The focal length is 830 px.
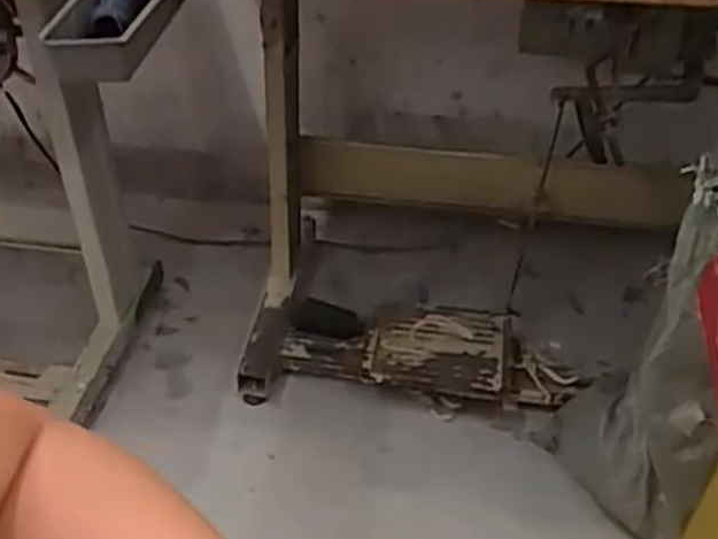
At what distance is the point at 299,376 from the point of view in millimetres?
1388

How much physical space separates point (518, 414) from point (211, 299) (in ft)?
2.044

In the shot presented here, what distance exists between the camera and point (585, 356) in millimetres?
1673

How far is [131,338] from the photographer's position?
58.35 inches

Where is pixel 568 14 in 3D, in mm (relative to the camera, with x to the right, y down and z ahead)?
(292, -356, 1177)

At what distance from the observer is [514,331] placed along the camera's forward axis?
1447 millimetres

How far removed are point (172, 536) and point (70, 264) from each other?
3.978 feet

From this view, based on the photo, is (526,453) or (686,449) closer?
(686,449)

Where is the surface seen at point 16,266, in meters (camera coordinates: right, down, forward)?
(-0.605, -0.006, 1.430)

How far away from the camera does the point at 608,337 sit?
162.1cm

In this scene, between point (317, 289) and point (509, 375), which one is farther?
point (317, 289)

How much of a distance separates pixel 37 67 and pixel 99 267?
0.347 metres

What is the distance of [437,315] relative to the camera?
1.418 metres

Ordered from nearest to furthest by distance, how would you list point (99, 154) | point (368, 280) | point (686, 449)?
point (686, 449) < point (99, 154) < point (368, 280)

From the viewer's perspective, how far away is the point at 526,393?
1.339 meters

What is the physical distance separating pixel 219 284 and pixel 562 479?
746 millimetres

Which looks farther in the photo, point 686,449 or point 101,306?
point 101,306

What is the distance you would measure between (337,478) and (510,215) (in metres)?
0.597

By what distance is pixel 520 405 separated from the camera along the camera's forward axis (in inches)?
52.84

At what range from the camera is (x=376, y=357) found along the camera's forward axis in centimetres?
136.3

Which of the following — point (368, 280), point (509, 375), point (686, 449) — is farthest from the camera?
point (368, 280)

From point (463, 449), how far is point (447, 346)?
0.169 meters

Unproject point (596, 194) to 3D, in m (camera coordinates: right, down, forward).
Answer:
(0.398, -0.125, 1.411)
